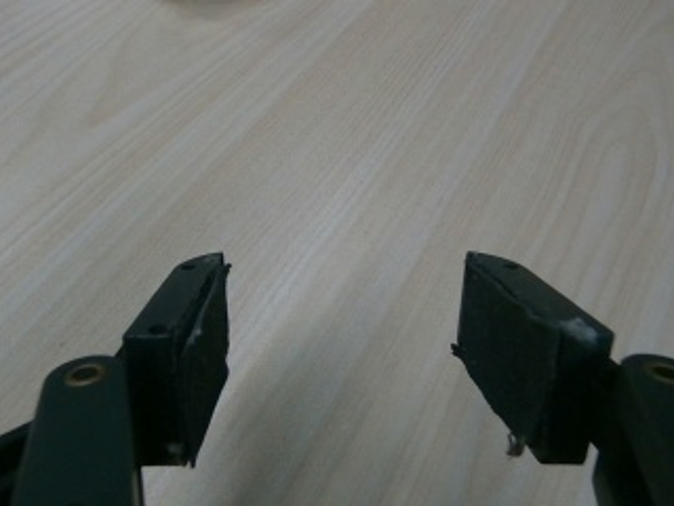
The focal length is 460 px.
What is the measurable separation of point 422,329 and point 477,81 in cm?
12.1

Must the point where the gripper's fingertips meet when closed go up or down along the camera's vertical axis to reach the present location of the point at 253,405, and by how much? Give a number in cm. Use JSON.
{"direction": "down", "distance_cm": 3.5}

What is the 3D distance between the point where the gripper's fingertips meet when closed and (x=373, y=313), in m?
0.033

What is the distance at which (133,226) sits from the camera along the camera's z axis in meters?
0.150

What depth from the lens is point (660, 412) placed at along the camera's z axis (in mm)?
60

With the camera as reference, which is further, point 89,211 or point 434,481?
point 89,211

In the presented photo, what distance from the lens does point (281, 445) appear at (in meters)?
0.121

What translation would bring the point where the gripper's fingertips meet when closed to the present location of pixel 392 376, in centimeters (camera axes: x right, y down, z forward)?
(1.4, 2.8, 2.1)

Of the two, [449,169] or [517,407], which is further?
[449,169]

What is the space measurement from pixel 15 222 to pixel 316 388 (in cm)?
11.4

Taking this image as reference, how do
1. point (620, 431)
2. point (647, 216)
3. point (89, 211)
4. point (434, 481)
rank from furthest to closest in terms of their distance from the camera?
1. point (647, 216)
2. point (89, 211)
3. point (434, 481)
4. point (620, 431)

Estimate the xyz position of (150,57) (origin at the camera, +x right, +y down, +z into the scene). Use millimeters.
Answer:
(-81, -84, 192)

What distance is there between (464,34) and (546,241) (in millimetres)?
113

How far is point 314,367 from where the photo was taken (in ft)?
0.437

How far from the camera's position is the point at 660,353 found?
14.7 centimetres

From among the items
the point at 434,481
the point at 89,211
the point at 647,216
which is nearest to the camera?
the point at 434,481

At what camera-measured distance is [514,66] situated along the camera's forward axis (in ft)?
0.691

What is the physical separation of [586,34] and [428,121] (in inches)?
4.14

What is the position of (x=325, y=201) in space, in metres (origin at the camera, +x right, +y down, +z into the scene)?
(-0.004, -0.018, 0.163)

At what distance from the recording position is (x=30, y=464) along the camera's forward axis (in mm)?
50

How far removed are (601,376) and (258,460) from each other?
0.086 meters

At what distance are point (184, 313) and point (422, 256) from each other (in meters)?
0.100

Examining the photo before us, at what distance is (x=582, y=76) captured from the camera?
21.1 cm

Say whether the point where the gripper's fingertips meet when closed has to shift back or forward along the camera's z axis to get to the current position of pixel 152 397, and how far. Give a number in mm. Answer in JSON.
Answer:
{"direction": "back", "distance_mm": 47}

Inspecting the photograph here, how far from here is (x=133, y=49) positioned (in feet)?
0.635

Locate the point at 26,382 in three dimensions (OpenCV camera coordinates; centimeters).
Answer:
(-8.7, 3.6, 12.2)

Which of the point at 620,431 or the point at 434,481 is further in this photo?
the point at 434,481
